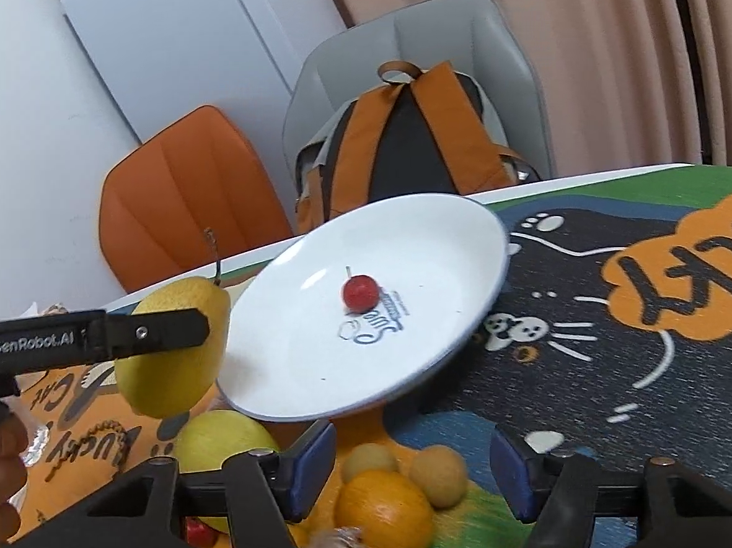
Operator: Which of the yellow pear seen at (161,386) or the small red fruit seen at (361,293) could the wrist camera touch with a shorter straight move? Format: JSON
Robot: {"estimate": "the yellow pear"}
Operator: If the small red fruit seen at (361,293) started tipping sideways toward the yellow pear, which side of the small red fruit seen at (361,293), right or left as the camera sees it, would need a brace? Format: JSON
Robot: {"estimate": "left"}
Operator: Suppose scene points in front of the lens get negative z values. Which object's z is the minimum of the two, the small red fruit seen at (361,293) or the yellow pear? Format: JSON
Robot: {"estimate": "the small red fruit"}
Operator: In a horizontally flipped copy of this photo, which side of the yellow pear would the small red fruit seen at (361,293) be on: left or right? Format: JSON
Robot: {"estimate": "left"}
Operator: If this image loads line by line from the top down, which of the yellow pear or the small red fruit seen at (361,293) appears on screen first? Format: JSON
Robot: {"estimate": "the small red fruit"}
